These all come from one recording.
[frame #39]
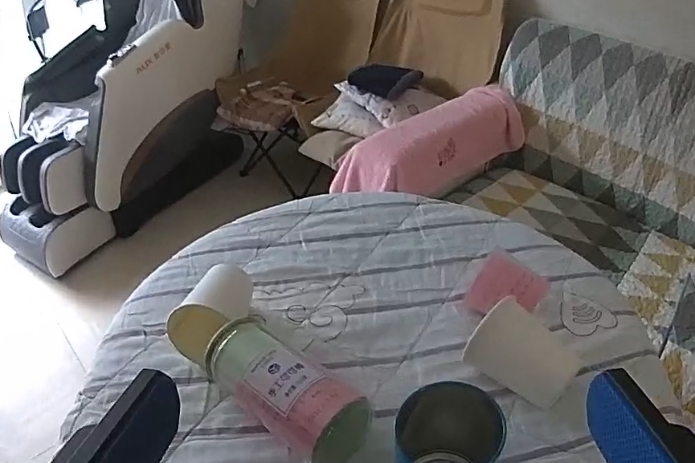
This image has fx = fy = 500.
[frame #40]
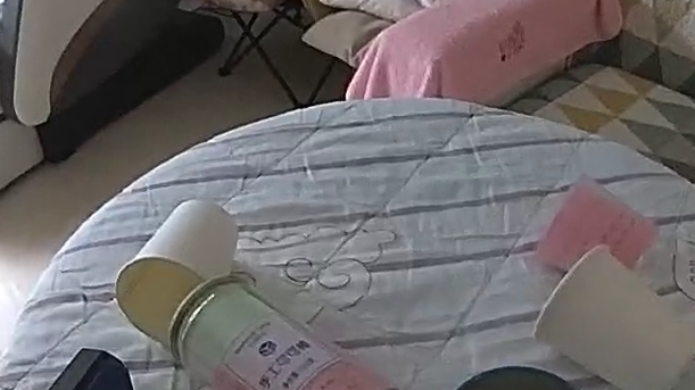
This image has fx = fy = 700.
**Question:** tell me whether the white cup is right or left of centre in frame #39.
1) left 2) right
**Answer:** 2

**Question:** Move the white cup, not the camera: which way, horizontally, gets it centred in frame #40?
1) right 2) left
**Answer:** 2

